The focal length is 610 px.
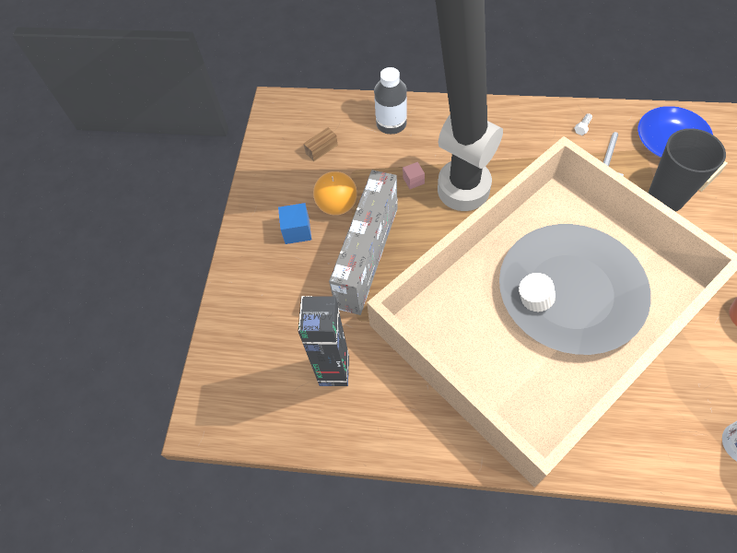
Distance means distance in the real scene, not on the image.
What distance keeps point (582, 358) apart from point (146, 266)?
129.9cm

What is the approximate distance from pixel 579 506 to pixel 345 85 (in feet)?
4.711

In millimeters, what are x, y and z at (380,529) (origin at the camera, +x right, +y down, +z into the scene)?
(26, 566, 1367)

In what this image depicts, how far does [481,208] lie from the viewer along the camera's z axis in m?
0.862

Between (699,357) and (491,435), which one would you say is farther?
(699,357)

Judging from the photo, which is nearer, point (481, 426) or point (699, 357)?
point (481, 426)

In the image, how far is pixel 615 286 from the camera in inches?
34.09

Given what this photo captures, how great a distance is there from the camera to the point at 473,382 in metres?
0.816

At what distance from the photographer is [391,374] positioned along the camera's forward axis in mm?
831

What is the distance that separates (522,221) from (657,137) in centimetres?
28.1

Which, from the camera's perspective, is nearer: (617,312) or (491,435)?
(491,435)

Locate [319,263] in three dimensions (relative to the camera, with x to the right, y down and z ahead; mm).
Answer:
(-74, -20, 922)

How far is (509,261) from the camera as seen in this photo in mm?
881

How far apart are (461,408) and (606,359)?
8.41 inches

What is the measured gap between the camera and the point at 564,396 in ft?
2.624

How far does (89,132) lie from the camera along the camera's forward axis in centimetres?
199.4

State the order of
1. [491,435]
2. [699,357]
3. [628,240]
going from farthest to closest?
[628,240] > [699,357] > [491,435]

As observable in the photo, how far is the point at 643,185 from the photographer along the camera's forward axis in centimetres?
95.6

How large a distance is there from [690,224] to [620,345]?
19.4 centimetres

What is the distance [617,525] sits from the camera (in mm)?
1344

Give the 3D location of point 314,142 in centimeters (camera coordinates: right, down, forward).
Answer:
(-8.8, -22.0, 100.2)

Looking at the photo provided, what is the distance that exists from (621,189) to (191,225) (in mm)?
1274

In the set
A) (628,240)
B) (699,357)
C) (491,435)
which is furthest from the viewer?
(628,240)
